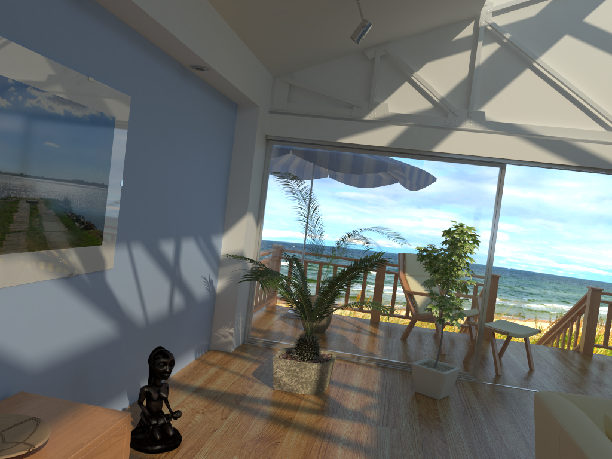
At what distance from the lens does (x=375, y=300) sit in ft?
16.2

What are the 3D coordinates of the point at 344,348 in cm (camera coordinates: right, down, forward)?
(36, 113, 501)

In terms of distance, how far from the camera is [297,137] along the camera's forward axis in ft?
16.1

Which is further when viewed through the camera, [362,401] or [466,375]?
[466,375]

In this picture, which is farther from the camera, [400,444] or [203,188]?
[203,188]

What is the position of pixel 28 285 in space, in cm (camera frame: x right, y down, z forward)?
(-117, 24, 225)

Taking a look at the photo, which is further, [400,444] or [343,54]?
[343,54]

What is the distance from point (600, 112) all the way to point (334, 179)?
2.35 m

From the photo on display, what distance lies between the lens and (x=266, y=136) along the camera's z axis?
5.00m

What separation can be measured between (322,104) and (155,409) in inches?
124

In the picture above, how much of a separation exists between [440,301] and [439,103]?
5.95 feet

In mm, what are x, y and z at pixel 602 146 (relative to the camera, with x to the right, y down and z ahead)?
(2509, -701, 4490)

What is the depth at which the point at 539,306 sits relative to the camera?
1084 cm

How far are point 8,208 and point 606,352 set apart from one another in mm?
11206

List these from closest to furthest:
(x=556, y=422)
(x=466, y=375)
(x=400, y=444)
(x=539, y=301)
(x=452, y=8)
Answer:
(x=556, y=422)
(x=400, y=444)
(x=452, y=8)
(x=466, y=375)
(x=539, y=301)

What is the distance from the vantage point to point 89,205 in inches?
102

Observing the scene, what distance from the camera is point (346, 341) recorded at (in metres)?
5.00

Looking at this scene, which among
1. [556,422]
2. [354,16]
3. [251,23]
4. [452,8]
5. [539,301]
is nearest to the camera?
[556,422]

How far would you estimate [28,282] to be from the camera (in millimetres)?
2231

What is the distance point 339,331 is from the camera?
5011 millimetres

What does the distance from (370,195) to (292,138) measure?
90cm

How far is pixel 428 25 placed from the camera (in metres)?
4.66

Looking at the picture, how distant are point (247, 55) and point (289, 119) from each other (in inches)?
35.9
